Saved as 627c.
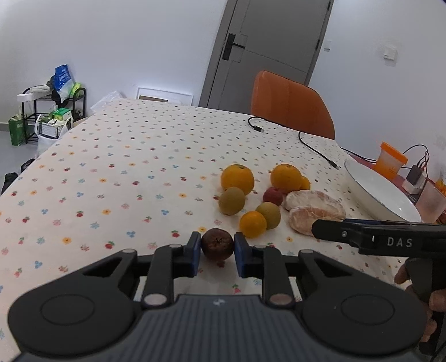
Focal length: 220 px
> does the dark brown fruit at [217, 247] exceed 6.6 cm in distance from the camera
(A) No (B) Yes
B
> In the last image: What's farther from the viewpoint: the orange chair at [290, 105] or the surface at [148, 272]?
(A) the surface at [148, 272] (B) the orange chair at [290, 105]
B
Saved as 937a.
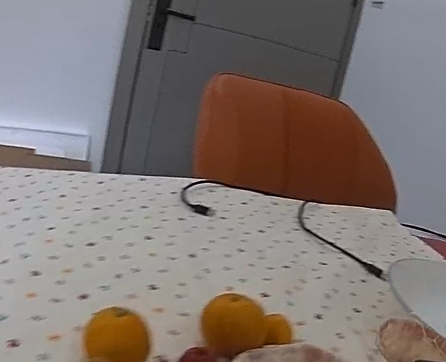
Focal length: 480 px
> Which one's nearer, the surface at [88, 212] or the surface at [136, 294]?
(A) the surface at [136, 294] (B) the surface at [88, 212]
A
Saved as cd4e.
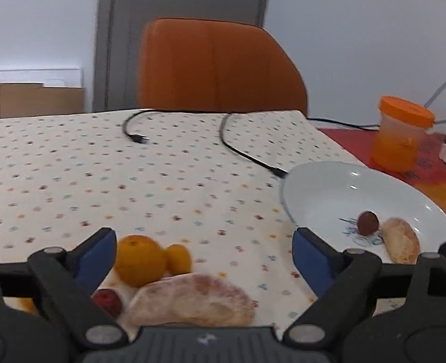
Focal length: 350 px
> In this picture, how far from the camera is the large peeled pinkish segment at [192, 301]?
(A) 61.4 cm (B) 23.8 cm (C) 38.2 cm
B
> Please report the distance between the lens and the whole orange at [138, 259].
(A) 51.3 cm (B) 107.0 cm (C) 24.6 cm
C
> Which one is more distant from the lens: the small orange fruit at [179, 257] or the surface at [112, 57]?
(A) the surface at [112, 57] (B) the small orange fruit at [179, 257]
A
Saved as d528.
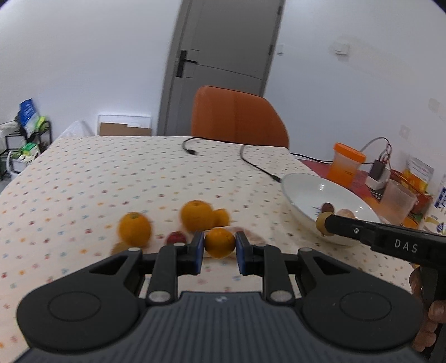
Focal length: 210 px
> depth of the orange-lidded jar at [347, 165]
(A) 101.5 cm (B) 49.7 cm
B
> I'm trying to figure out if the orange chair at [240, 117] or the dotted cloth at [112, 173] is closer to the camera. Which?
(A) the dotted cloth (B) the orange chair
A
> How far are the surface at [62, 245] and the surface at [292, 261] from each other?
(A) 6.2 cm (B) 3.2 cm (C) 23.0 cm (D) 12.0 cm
C
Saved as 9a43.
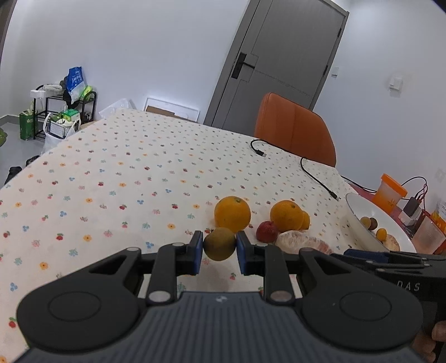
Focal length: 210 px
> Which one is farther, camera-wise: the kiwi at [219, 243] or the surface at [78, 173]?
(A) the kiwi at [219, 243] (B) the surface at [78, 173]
B
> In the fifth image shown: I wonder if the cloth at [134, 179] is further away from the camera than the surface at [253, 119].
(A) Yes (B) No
B
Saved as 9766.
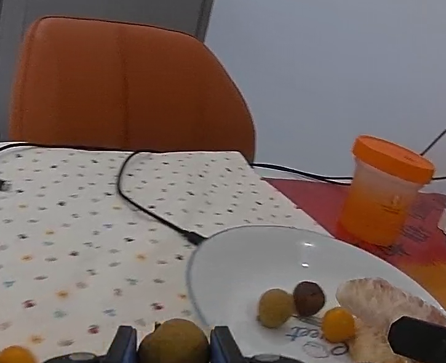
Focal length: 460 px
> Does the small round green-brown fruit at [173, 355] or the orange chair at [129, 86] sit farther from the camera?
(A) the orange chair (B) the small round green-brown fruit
A
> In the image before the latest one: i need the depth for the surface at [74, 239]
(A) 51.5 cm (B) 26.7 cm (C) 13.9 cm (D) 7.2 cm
C
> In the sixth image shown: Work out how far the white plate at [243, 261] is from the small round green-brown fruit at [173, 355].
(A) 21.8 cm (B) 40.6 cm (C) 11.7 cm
A
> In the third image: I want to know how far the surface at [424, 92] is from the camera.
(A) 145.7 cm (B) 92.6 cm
B
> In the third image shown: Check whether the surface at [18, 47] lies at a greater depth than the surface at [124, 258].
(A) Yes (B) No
A
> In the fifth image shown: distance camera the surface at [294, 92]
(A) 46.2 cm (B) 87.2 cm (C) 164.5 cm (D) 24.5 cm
C
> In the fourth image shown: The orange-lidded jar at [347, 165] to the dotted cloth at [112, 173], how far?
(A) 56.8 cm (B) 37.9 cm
A
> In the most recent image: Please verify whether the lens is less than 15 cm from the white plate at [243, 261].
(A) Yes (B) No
B
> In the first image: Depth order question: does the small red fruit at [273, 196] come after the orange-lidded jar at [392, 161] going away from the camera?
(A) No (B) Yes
A
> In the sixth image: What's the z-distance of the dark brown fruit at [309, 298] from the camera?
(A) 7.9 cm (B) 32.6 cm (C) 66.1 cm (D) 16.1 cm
B
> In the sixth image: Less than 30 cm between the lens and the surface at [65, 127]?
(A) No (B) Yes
A
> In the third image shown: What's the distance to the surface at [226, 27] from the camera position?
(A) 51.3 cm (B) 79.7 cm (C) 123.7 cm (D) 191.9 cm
B
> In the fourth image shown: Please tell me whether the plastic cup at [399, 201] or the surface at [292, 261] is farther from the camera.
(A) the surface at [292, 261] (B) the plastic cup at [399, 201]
B
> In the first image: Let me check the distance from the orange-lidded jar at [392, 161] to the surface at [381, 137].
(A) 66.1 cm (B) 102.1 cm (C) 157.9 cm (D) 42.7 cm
A
